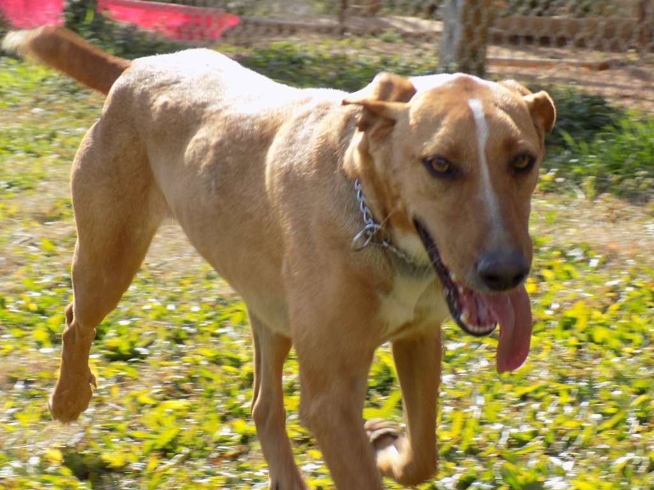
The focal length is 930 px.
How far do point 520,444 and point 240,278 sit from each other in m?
1.23

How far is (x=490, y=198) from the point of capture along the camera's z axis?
247 cm

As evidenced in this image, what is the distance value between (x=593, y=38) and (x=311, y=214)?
6.50 m

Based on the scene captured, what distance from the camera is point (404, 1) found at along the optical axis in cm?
991

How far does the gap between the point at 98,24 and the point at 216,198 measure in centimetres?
646

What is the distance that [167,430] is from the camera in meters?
3.69

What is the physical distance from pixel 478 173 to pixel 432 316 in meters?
0.62

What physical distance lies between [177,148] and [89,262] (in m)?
0.63

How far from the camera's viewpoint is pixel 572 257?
4.96m

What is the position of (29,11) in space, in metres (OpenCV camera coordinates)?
(-3.06, -2.40, 9.60)

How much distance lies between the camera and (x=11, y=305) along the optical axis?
15.6 feet

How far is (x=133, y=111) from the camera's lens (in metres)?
3.66

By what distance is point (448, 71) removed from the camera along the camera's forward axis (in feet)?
24.2

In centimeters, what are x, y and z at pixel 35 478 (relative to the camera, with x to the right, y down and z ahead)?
(-106, 85, 338)

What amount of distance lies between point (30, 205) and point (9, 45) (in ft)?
7.11

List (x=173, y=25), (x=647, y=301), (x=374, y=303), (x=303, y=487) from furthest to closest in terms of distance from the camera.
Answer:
(x=173, y=25) → (x=647, y=301) → (x=303, y=487) → (x=374, y=303)

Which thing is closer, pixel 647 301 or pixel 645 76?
pixel 647 301

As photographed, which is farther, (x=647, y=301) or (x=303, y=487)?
(x=647, y=301)

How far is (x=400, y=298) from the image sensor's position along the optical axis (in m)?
2.82

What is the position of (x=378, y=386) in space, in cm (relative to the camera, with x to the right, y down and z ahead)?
(22, 61, 403)

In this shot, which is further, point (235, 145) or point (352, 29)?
point (352, 29)

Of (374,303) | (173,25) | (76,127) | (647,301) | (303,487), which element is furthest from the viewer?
(173,25)

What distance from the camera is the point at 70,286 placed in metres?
4.96
